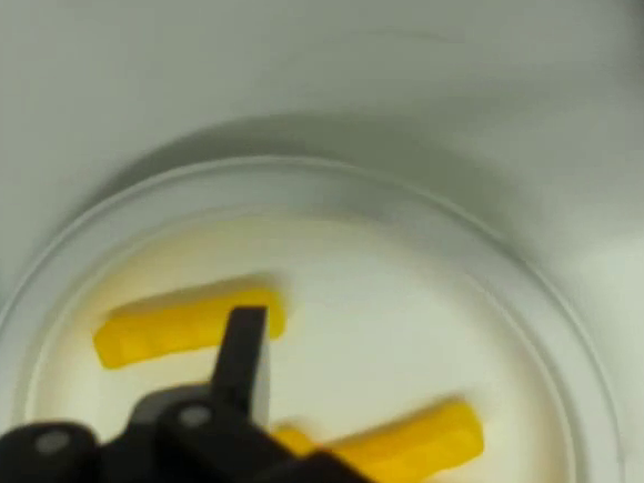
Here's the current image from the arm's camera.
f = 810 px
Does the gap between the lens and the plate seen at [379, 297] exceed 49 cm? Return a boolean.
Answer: False
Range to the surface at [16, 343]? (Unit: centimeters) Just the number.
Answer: 23.8
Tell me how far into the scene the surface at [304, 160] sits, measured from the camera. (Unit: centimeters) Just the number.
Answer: 20.9
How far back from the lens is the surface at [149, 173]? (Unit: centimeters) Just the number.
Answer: 21.6
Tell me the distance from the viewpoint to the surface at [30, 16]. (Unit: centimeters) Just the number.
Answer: 20.6
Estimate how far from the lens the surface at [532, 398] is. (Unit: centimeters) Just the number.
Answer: 22.2
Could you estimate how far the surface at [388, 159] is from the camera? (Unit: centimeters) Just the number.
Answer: 20.6
